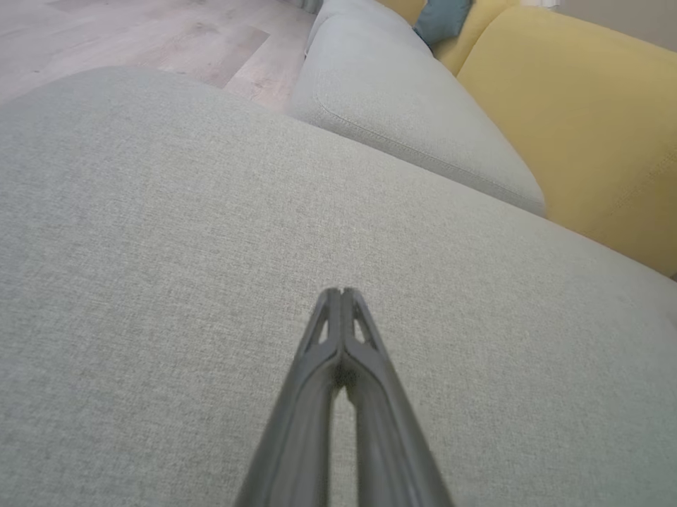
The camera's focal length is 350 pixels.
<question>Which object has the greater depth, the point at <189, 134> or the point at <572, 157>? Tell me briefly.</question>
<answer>The point at <572, 157>.</answer>
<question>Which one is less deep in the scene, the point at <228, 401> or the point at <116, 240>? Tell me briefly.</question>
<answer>Looks like the point at <228, 401>.</answer>
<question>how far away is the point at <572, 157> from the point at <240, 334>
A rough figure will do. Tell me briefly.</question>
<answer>Best guess: 85 cm.</answer>
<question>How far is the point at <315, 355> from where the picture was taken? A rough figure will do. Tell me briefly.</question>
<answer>I'd say 8 cm.</answer>
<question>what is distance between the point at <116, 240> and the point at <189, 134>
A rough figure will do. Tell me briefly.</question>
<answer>Estimated: 14 cm.</answer>
